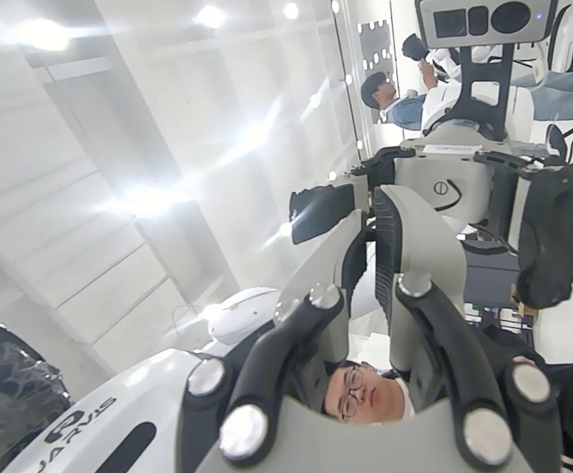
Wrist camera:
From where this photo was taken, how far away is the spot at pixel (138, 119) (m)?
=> 3.72 metres
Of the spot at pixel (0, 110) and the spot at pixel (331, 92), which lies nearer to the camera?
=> The spot at pixel (0, 110)
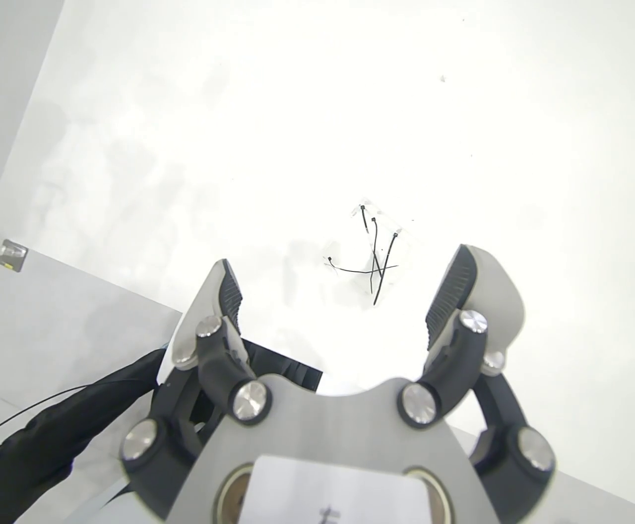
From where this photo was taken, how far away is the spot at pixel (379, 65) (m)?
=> 0.29 metres
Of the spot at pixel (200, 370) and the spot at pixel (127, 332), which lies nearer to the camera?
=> The spot at pixel (200, 370)
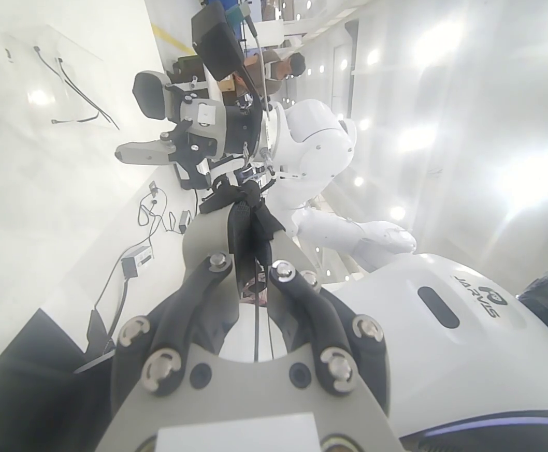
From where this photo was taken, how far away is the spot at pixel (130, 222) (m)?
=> 1.46 metres
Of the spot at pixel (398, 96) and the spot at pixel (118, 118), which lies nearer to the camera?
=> The spot at pixel (118, 118)
